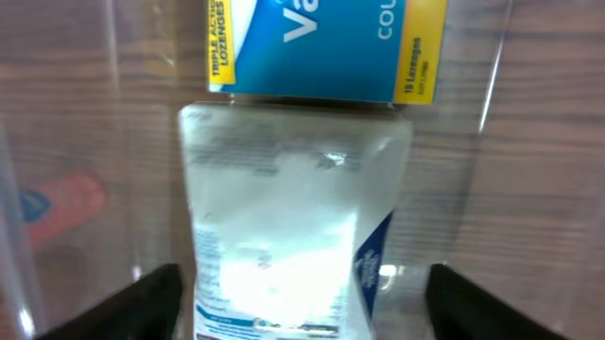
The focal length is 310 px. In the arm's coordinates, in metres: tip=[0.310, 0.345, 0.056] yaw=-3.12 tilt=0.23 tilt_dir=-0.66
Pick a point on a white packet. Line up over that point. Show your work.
White packet: at (293, 175)
Where the gripper would land: (323, 201)
Gap right in the picture ≈ -0.004 m
Gap up in the picture ≈ 0.031 m
Picture right, in the arm's axes = (cos(yaw), sin(yaw)) = (cos(-3.12), sin(-3.12)) = (-1.000, -0.022)
Picture up, in the arm's axes = (-sin(yaw), cos(yaw)) = (0.022, -1.000)
Move = gap right × picture right + gap up × picture up = -0.004 × (-1.000, -0.022) + 0.031 × (0.022, -1.000) = (0.005, -0.031) m
Goal = tip + move = (0.310, 0.345) + (0.005, -0.031) = (0.315, 0.314) m
Length of the move = √(0.005² + (-0.031)²) = 0.031 m
Lined up to begin with (within 0.02 m)? 0.031 ≥ 0.02, so no
